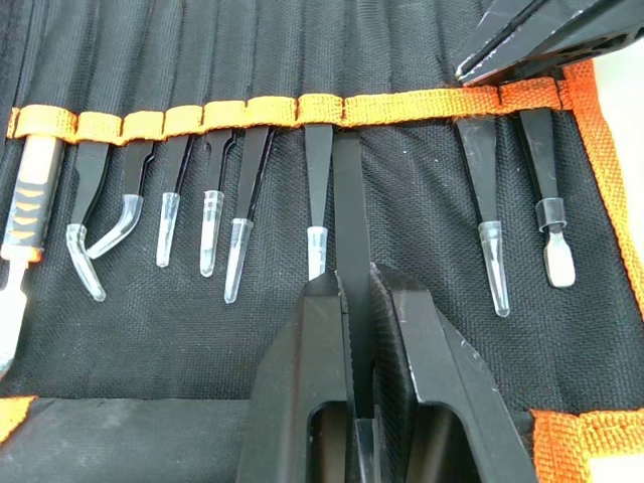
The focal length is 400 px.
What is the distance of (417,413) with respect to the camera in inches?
2.33

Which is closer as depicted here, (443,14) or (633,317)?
(633,317)

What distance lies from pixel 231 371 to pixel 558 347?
0.083 m

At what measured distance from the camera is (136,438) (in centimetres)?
9.9

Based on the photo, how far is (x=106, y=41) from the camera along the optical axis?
142 mm

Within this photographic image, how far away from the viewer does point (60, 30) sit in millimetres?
148

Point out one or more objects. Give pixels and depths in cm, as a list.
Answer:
- slim black tweezer [347,211]: 11.6 cm

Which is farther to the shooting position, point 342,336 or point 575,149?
point 575,149

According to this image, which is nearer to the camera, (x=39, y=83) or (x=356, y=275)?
(x=356, y=275)

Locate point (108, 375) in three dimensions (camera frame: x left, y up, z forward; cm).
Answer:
(6.0, -3.9, 11.1)

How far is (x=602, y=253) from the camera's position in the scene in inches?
3.90

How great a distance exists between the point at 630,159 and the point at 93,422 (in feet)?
0.526

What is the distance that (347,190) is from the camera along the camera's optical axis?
0.388 ft

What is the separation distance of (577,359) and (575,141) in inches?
2.35

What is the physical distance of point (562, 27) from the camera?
97 millimetres

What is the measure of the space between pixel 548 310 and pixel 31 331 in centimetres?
14.5

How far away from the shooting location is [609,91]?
114mm

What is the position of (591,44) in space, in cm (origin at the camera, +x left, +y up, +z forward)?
(-7.0, 5.0, 10.1)
